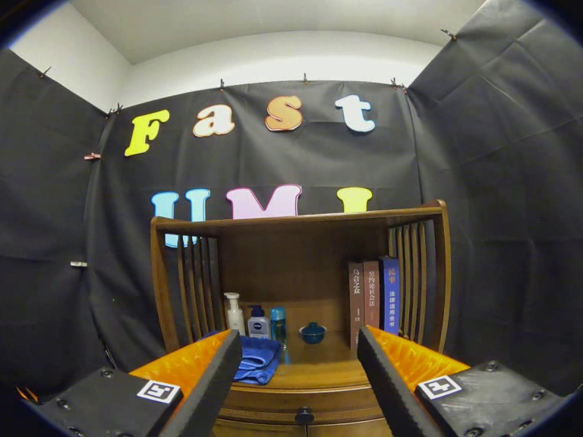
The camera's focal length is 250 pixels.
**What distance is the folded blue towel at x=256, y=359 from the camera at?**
About 0.432 m.

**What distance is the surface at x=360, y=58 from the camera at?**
About 1.508 m.

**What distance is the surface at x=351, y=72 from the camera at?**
About 1.456 m.

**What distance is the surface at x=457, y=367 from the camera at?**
About 0.071 m.

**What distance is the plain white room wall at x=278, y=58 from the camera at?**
About 1.492 m.

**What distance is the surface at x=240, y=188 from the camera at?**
About 1.148 m.

